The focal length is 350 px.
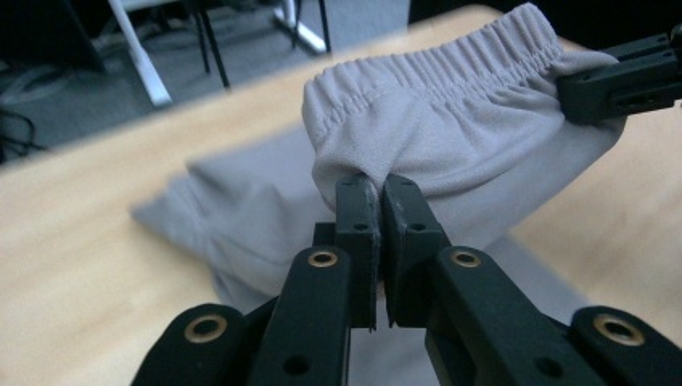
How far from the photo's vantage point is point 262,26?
74.75 inches

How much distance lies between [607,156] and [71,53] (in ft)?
5.580

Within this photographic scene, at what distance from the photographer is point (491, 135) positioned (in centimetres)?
14.4

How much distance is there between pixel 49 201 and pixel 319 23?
1809mm

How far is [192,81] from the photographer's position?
5.085ft

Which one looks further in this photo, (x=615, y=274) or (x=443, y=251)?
(x=615, y=274)

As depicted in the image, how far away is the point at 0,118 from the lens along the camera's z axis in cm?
139.0

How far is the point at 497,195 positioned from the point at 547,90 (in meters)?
0.060

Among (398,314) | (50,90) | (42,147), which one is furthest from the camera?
(50,90)

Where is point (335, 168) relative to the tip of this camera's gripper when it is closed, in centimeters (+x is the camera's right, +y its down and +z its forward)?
(-1.2, -1.6, 1.2)

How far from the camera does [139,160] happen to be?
0.322 metres

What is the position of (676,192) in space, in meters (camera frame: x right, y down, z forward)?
(0.280, -0.001, 0.290)

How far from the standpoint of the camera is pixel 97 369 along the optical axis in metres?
0.205

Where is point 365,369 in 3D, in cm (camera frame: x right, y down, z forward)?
(1.5, 10.3, 20.5)

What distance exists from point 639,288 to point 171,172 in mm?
372

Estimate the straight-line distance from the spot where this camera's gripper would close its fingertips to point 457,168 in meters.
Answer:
0.043

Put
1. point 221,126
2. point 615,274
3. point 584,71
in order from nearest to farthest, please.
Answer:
point 584,71 < point 615,274 < point 221,126

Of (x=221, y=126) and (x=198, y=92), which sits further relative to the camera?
(x=198, y=92)

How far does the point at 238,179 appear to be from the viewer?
0.936 ft

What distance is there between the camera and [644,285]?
0.237 m

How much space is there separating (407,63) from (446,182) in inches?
2.57

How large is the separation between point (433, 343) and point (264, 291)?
0.573ft

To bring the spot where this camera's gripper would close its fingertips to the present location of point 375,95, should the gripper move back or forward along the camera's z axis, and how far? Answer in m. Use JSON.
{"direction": "forward", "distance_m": 0.028}

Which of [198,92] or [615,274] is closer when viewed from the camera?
[615,274]

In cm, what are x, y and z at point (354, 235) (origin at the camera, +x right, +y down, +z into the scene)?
(0.3, 0.9, 7.8)

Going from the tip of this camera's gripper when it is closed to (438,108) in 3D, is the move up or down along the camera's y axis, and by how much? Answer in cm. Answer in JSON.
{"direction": "up", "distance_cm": 4.3}

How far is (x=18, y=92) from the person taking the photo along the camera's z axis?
151.6 centimetres
